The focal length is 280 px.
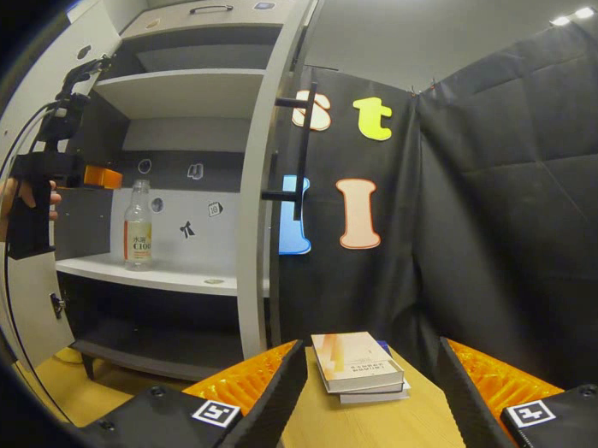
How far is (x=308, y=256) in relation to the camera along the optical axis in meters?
0.950

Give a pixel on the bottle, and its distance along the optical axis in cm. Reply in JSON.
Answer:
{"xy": [138, 211], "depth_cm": 48.4}

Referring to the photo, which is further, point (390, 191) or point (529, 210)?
point (390, 191)

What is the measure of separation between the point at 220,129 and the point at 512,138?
92.8cm

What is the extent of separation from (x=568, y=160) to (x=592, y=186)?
118 mm

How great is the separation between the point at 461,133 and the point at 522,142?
0.303 metres

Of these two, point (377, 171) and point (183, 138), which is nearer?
point (183, 138)

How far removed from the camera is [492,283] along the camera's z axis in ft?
2.297

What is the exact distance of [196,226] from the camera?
766 millimetres

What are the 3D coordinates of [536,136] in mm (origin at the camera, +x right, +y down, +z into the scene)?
(693, -321, 551)

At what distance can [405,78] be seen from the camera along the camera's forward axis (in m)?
1.185

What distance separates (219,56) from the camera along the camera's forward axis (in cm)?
60.8

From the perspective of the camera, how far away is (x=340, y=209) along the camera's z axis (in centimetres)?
100.1

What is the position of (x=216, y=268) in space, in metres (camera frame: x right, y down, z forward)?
(-0.247, 0.145, 0.773)

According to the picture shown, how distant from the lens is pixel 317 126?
103.0cm

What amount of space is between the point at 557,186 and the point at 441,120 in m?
0.659

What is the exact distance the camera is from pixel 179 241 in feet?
2.471

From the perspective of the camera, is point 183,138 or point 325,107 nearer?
point 183,138
